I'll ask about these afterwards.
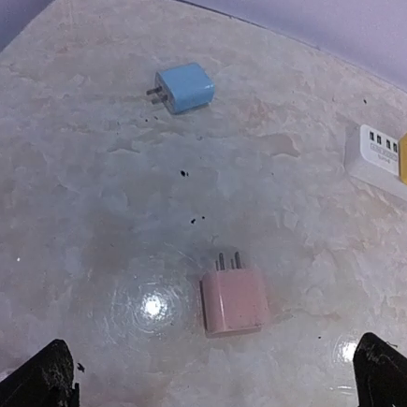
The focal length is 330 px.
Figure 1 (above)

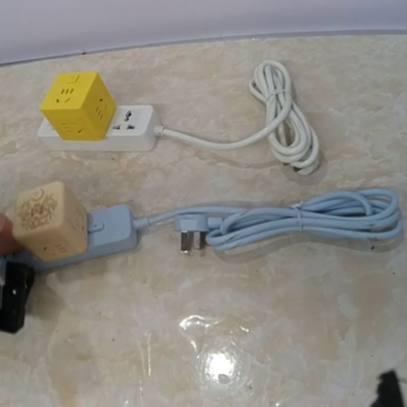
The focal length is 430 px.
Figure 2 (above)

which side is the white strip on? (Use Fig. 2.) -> left
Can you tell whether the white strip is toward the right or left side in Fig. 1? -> right
